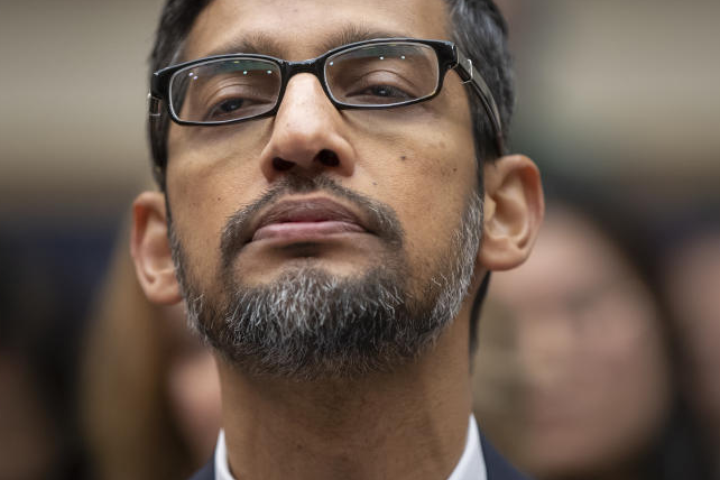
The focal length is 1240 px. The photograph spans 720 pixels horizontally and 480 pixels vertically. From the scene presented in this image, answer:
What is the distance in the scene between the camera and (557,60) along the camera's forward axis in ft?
26.1

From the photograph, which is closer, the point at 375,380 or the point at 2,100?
the point at 375,380

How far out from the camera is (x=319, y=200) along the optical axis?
269cm

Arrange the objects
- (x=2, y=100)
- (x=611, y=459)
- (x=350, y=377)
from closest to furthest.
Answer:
(x=350, y=377) → (x=611, y=459) → (x=2, y=100)

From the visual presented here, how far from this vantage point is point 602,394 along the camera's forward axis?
4.23m

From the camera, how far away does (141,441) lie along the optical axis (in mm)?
4045

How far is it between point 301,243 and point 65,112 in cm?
611

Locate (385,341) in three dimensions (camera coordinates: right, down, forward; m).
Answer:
(0.06, 0.22, 2.72)

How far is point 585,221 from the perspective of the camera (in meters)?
4.55

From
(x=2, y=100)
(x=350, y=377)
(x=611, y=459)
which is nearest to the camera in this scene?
(x=350, y=377)

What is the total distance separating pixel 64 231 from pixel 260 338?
5342mm

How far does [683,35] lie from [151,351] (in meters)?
5.89

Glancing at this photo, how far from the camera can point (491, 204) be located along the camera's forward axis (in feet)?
10.4

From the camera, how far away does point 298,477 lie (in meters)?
2.87

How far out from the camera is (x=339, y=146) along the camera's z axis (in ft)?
8.83

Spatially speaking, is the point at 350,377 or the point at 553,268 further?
the point at 553,268

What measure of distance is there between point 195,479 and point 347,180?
0.89 m

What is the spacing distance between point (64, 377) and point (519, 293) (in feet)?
6.58

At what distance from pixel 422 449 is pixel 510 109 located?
0.96m

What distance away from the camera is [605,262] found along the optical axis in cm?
445

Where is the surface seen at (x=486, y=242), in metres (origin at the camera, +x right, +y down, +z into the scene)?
(0.32, 0.01, 3.12)

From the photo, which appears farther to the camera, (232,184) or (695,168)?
(695,168)

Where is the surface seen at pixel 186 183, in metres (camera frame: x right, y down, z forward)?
(-0.41, -0.13, 2.93)
